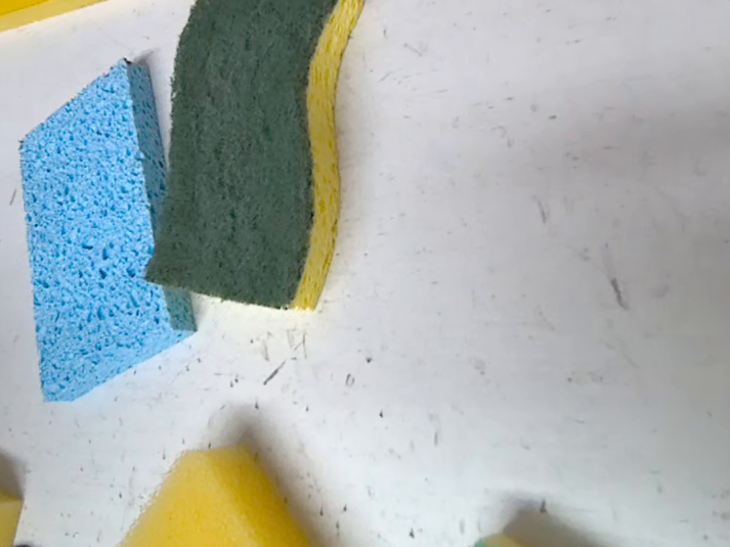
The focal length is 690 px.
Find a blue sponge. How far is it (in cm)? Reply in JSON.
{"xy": [112, 320], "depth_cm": 27.1}
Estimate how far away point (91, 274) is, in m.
0.283
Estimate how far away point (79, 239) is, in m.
0.292
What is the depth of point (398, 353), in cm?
22.2
